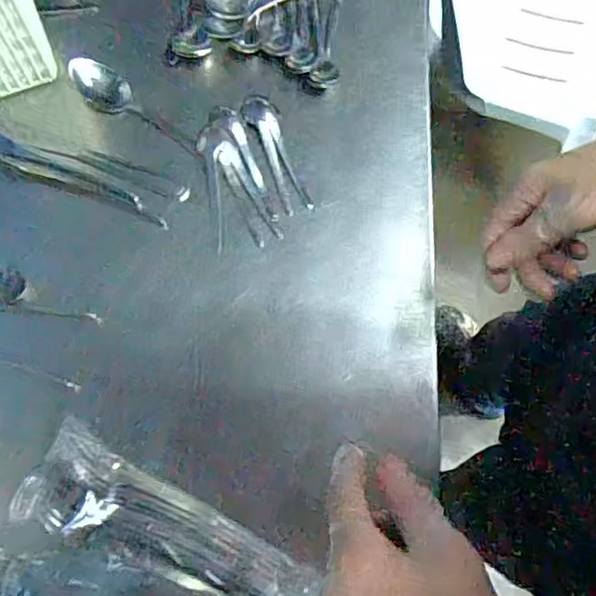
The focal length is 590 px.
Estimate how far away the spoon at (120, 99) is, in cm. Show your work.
Edge pixels: (73, 57), (195, 156)
Physical span across the view ~ 14.7 cm
Span in pixels = sqrt((195 - 73)**2 + (156 - 57)**2) = 157 px
Distance from the camera = focal length * physical span / span in pixels = 590 * 14.7 / 157 = 55.2 cm
